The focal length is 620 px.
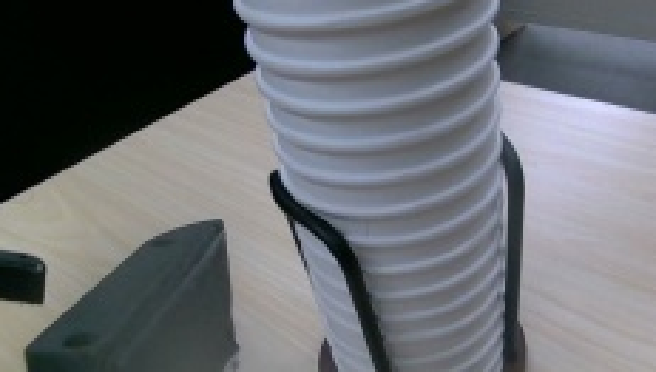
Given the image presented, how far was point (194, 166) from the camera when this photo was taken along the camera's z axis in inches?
21.49

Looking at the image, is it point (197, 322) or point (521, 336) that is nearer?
point (197, 322)

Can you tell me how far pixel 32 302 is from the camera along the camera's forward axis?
0.304 meters

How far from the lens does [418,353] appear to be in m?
0.253

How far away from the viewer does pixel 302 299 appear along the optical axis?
380 mm

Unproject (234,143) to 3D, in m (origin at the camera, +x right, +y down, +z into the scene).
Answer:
(-0.081, -0.037, 0.568)

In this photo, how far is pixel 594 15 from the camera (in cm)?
161.5

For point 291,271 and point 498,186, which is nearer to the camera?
point 498,186

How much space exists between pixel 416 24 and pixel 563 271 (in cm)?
22.9

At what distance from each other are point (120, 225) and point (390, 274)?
31.7 centimetres

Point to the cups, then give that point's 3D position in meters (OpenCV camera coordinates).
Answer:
(381, 117), at (0.017, -0.021, 0.193)

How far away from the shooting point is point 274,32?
18.9 centimetres

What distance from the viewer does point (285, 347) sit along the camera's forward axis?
0.350 meters

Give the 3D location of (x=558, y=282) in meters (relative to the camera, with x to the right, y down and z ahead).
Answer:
(0.134, 0.056, 0.345)

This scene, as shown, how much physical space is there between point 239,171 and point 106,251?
118 mm

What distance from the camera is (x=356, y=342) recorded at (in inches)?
10.16

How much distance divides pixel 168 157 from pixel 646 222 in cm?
39.6
